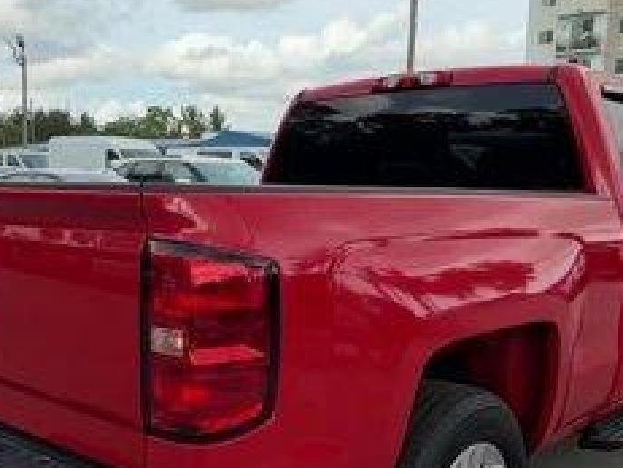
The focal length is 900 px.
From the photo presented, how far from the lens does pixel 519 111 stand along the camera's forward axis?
3.83m

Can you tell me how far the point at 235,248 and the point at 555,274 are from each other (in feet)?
4.76

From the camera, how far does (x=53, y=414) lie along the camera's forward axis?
221 centimetres

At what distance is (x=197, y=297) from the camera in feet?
6.22

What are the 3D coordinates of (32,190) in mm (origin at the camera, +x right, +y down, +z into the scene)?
(-690, -107, 2187)

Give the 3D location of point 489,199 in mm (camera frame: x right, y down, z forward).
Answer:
(522, -96, 2785)

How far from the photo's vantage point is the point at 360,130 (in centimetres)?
416

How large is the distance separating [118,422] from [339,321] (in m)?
0.57

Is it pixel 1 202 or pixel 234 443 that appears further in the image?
pixel 1 202

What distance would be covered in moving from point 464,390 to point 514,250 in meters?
0.46

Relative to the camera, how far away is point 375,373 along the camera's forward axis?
225cm

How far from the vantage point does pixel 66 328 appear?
213 cm

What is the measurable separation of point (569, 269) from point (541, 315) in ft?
0.80

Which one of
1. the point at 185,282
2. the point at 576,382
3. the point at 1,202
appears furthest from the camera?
the point at 576,382

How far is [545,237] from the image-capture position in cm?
302

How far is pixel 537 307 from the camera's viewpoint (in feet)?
9.64

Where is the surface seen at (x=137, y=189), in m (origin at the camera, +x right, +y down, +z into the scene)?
(-0.39, -0.10, 1.99)

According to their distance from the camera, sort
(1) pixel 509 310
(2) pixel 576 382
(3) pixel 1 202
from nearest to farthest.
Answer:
(3) pixel 1 202
(1) pixel 509 310
(2) pixel 576 382

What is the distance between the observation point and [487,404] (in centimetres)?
274

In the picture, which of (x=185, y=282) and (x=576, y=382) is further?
(x=576, y=382)

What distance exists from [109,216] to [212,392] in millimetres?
462

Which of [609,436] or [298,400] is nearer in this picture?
[298,400]

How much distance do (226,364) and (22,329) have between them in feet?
2.12
